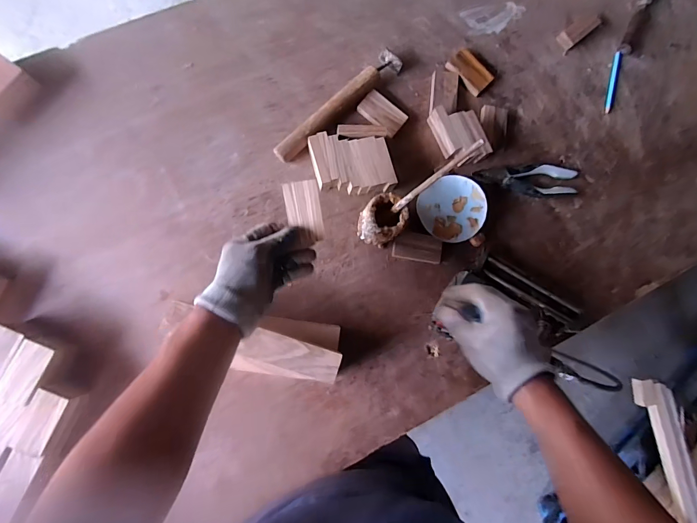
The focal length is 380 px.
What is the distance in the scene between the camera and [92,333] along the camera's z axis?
1.876 feet

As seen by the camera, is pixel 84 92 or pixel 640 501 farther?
pixel 84 92

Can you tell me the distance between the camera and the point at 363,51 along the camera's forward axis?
0.682 m

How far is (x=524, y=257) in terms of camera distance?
677 mm

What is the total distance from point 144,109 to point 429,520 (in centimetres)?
68.9

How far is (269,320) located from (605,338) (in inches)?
69.54

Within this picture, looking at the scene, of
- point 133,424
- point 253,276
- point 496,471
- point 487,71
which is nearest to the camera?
point 133,424

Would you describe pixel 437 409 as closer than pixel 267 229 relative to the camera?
No

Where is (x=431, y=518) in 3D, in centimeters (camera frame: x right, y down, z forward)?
(7.3, 22.8, 33.3)

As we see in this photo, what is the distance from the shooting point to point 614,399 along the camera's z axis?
4.839ft

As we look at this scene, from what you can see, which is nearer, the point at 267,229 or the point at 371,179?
the point at 267,229

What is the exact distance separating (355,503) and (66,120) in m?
0.694

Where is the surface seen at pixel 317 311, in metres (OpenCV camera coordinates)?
(-0.051, 0.082, 0.617)

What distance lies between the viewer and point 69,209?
23.31 inches

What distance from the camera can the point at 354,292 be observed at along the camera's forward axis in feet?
2.064

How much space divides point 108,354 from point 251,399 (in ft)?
0.741

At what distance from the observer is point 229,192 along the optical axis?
0.628m

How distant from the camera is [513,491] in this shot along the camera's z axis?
1304 mm

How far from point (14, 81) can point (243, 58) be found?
344mm

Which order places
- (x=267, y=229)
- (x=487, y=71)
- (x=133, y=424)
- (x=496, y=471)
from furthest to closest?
(x=496, y=471) > (x=487, y=71) > (x=267, y=229) > (x=133, y=424)

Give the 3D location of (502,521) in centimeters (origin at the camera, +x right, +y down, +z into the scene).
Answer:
(55.1, 93.2, 134.5)

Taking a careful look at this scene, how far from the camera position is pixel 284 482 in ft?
1.887

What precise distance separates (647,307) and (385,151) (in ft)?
5.087
